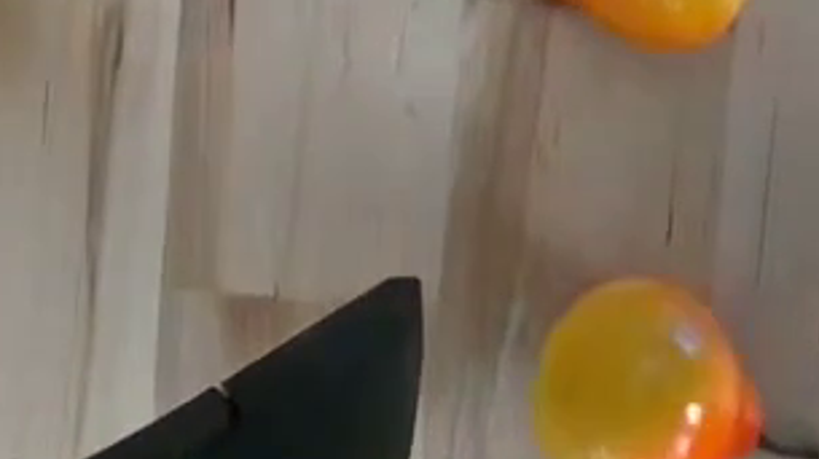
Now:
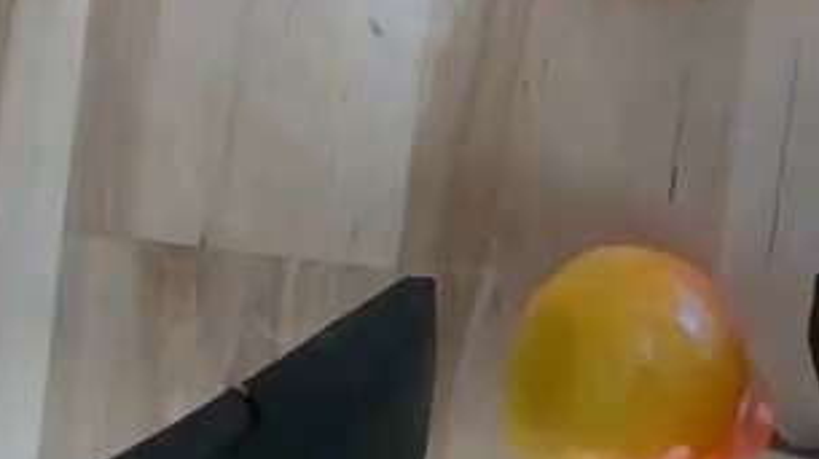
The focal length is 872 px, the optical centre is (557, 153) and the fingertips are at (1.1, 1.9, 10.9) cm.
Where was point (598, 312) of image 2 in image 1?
[609, 336]
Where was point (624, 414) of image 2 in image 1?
[634, 421]
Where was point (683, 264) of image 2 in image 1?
[680, 294]
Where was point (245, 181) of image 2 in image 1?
[309, 238]
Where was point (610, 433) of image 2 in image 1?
[624, 436]
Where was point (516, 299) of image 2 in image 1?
[541, 326]
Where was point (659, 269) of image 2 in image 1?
[660, 299]
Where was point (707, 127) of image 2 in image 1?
[697, 178]
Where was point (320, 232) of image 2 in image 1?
[373, 277]
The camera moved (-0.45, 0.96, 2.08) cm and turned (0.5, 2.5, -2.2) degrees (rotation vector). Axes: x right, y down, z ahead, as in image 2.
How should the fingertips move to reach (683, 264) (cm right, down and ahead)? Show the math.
In image 1: (680, 294)
Lens distortion: small
With the camera's turn undone = (680, 294) rotated by (-0.5, -2.5, 2.2) degrees = (636, 305)
Parallax in x = 636 - 683 = -47 px
Pixels from centre = 636 - 557 = 79 px
Depth = (focal length * move right - pixels from centre * move ahead) / parallax = (872 * (-0.45) - 79 * 2.08) / (-47) = (-392.4 - 164.32) / (-47) = -556.72 / (-47) = 11.8 cm
Right of the camera = (x - centre x) * depth / focal length = (683 - 557) * 11.8 / 872 = 1.7 cm
Down from the camera = (y - centre y) * depth / focal length = (264 - 153) * 11.8 / 872 = 1.5 cm
From the fingertips = (right, down, depth) - fingertips = (1.7, 1.5, 11.8) - (1.1, 1.9, 10.9) = (0.6, -0.4, 0.9) cm
Between the fingers? maybe
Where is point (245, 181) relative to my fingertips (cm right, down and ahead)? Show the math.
In image 1: (309, 238)
Lens distortion: small
With the camera's turn undone = (309, 238) rotated by (-0.5, -2.5, 2.2) degrees = (264, 236)
Parallax in y = 236 - 181 = 55 px
Pixels from centre = 236 - 153 = 83 px
Depth = (focal length * move down - pixels from centre * move ahead) / parallax = (872 * 0.96 - 83 * 2.08) / 55 = (837.12 - 172.64) / 55 = 664.48 / 55 = 12.1 cm
Right of the camera = (x - centre x) * depth / focal length = (245 - 557) * 12.1 / 872 = -4.3 cm
Down from the camera = (y - centre y) * depth / focal length = (181 - 153) * 12.1 / 872 = 0.4 cm
From the fingertips = (right, down, depth) - fingertips = (-4.3, 0.4, 12.1) - (1.1, 1.9, 10.9) = (-5.4, -1.5, 1.2) cm
Between the fingers? no
